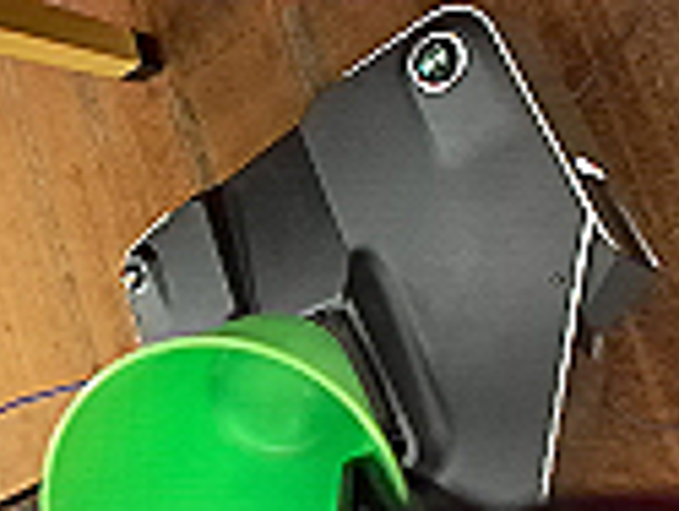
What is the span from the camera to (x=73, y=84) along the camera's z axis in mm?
1192

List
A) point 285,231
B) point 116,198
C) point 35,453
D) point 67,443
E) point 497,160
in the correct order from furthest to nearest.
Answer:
point 35,453 → point 116,198 → point 285,231 → point 497,160 → point 67,443

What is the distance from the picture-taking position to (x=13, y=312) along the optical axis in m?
1.503

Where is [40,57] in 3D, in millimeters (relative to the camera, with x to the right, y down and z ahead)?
(-542, -361, 858)

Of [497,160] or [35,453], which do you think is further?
[35,453]

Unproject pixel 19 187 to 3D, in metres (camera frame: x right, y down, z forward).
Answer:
(-0.947, -0.201, 1.394)

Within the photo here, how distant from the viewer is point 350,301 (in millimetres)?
485

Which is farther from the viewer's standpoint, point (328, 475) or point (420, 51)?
point (420, 51)

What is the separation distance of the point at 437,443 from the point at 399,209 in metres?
0.232

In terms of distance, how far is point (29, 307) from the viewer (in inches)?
56.96

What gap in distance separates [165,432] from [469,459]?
1.292ft

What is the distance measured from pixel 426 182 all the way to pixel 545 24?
339 mm

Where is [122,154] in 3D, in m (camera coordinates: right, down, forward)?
(-0.513, -0.238, 1.129)

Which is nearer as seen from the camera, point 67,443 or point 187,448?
point 67,443

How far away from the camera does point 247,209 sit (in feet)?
2.217

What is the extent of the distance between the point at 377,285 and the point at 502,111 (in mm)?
199

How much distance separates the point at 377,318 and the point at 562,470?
0.694 feet

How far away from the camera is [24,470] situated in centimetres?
159.2

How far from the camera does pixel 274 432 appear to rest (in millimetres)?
167

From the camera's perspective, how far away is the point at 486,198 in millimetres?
458

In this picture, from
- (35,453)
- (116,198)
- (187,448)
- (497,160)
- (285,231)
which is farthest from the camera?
(35,453)

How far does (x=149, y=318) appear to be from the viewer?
0.735 meters

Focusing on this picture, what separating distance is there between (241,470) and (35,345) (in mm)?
1598
